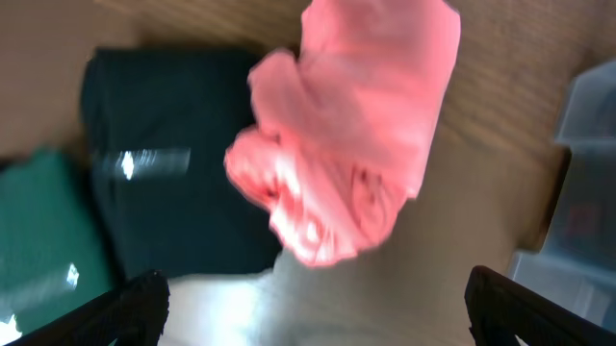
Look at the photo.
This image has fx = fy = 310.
Does the extended centerline of the gripper come within 4cm of the pink cloth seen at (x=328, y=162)? -> Yes.
how far left or right do the fingers have to go to be in line with the black garment seen at (x=166, y=99)
Report lengths in cm. Round it. Digits only. Count right as positive. -> -10
If we only count the gripper's forward direction, how far is the black garment seen at (x=166, y=99) from the fingertips, in cm? Round it. Digits only. -> 14
